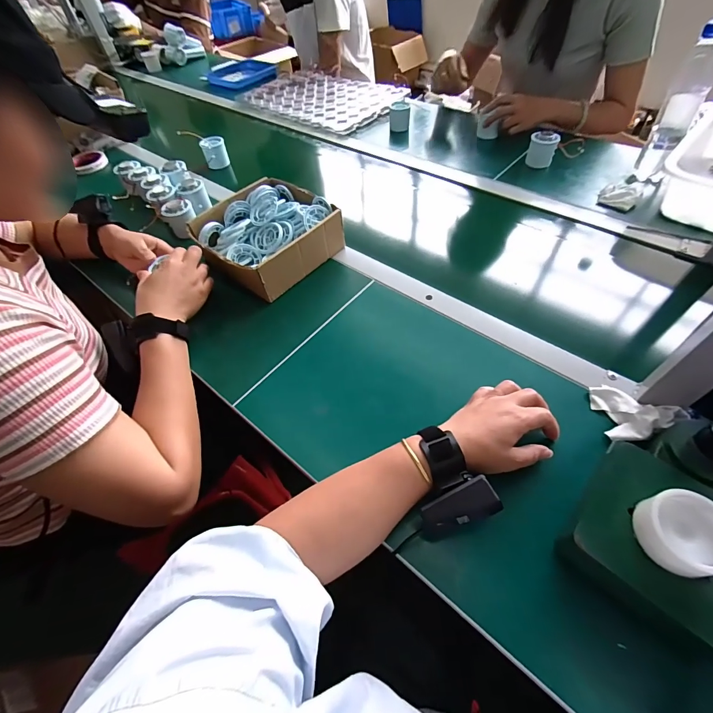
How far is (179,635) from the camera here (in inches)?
8.11

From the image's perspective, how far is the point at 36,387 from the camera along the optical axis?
307mm

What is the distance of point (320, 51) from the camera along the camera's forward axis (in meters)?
1.354

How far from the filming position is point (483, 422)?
36.2 centimetres

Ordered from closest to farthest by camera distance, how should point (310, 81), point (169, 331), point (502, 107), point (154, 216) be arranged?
point (169, 331)
point (154, 216)
point (502, 107)
point (310, 81)

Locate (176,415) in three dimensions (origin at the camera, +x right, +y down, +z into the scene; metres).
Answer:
(-0.219, 0.071, 0.434)

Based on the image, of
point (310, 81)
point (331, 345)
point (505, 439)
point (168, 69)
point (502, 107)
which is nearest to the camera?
point (505, 439)

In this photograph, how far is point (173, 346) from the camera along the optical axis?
46.7 centimetres

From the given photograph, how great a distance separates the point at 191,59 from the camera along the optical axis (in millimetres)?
1540

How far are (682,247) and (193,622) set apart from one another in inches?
32.20

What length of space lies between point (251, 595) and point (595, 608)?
308 mm

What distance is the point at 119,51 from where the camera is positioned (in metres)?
1.527

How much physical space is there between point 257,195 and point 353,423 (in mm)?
450

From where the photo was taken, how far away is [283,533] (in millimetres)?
314

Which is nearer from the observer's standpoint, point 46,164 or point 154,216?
point 46,164

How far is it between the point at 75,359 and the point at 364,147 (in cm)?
84.0

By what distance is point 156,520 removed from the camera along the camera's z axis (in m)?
0.402

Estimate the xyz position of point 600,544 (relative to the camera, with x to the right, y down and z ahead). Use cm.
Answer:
(21.1, 16.3, 30.8)

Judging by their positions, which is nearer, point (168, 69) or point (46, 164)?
point (46, 164)

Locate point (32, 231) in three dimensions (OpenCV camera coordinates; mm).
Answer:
(-595, -229, 653)

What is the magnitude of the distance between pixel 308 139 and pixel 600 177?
2.500 feet

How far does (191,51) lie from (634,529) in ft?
6.971

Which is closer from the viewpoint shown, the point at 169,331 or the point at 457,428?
the point at 457,428
